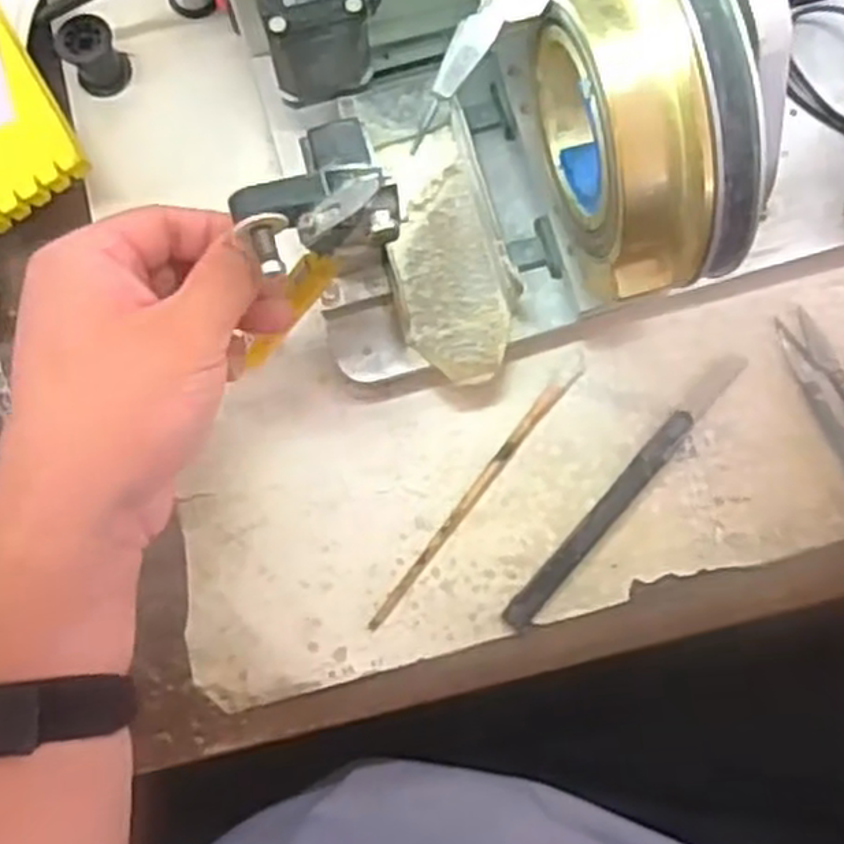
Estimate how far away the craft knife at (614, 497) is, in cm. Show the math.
Opposite edges: (737, 355), (508, 627)
Actual size parallel to the image plane ≈ 16.7 cm
Apparent size = √((737 − 508)² + (627 − 355)²) = 356 px
Focal length ≈ 970 px
Distance from the camera = focal length × actual size / apparent size = 970 × 16.7 / 356 = 45.5 cm
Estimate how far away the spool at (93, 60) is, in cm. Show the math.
Opposite edges: (69, 18), (118, 93)
Actual size parallel to the image plane ≈ 4.5 cm
Apparent size = √((118 − 69)² + (93 − 18)²) = 90 px
Distance from the camera = focal length × actual size / apparent size = 970 × 4.5 / 90 = 48.5 cm
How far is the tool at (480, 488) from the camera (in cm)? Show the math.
Opposite edges: (580, 359), (368, 627)
Actual size parallel to the image plane ≈ 15.9 cm
Apparent size = √((580 − 368)² + (627 − 359)²) = 342 px
Distance from the camera = focal length × actual size / apparent size = 970 × 15.9 / 342 = 45.1 cm
